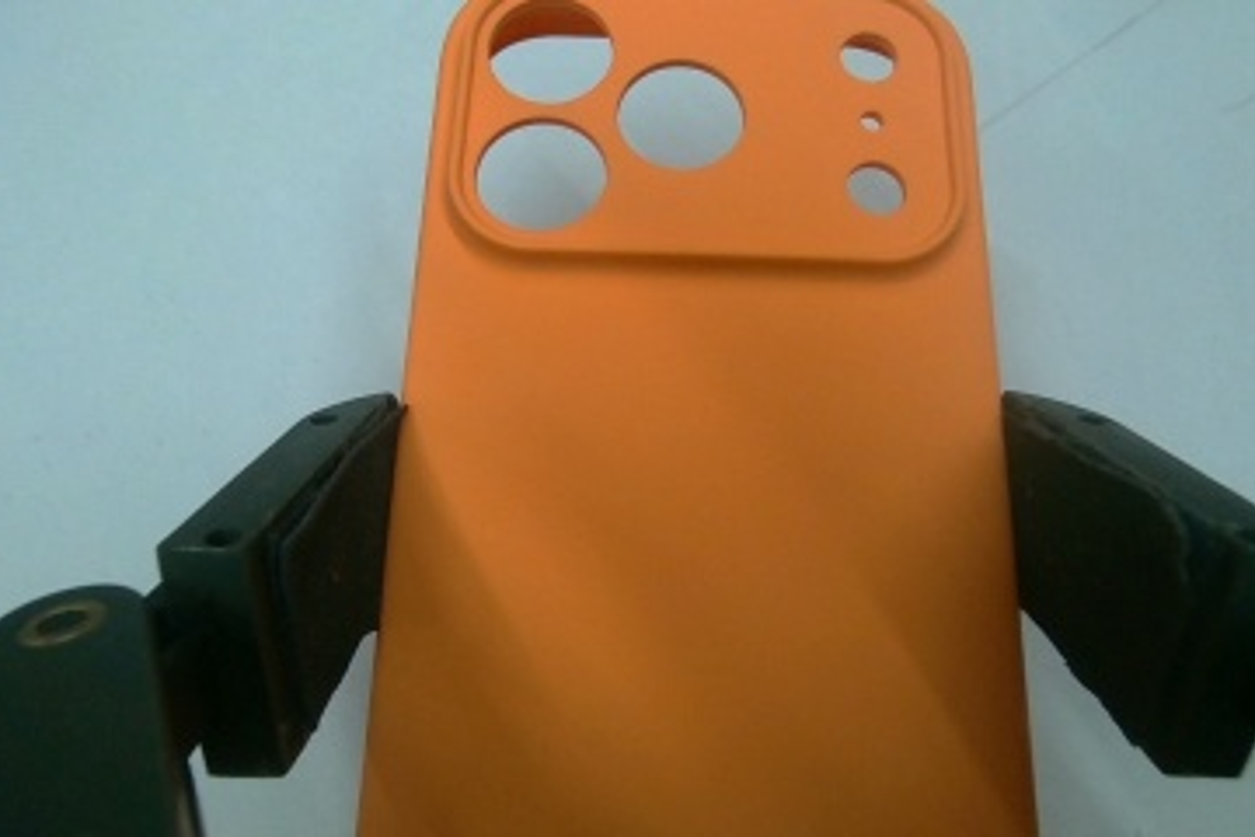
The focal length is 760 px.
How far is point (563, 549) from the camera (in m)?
0.080
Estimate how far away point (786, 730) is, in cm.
7.6
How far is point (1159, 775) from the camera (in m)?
0.109
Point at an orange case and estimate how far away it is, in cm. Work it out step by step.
Pixel: (698, 643)
Edge pixels: (409, 418), (998, 418)
Size in pixels = 998 - 409 = 589 px
Physical size ≈ 6.6 cm
Depth = focal length × physical size / size in pixels = 760 × 6.6 / 589 = 8.5 cm
